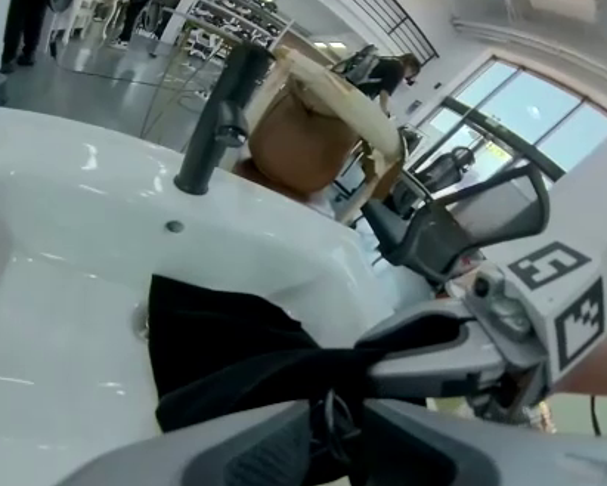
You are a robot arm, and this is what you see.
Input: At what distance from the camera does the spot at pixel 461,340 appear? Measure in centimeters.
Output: 12.6 cm
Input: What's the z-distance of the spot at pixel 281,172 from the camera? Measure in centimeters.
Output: 56.1 cm
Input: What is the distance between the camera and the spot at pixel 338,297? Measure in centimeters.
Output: 36.0 cm
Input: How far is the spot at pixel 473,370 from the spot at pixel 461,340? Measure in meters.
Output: 0.026 m
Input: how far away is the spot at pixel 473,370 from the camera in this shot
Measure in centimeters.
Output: 10.4 cm
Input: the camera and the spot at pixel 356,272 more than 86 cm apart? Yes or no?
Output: no
